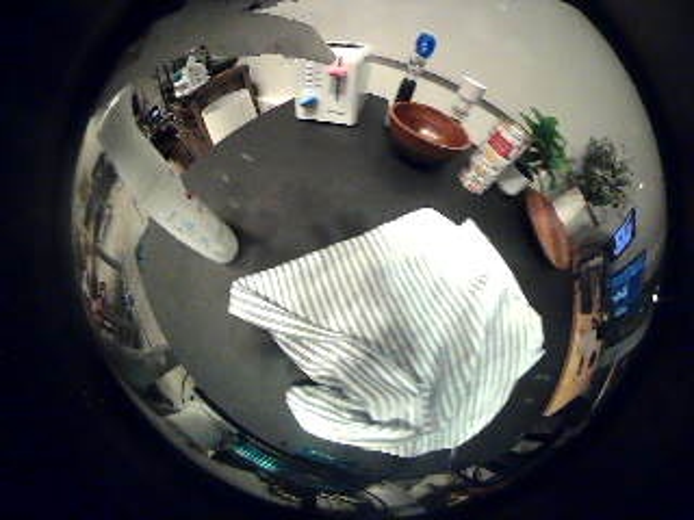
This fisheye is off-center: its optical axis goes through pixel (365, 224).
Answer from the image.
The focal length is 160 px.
How far is pixel (456, 256) from where the picture was taken, in inches? Leave out the unit. 8.7
Which of the two, pixel (371, 328) or pixel (467, 128), is further from the camera? pixel (467, 128)
Say the depth of pixel (389, 146). Answer in inches. Leave out the unit. 14.4
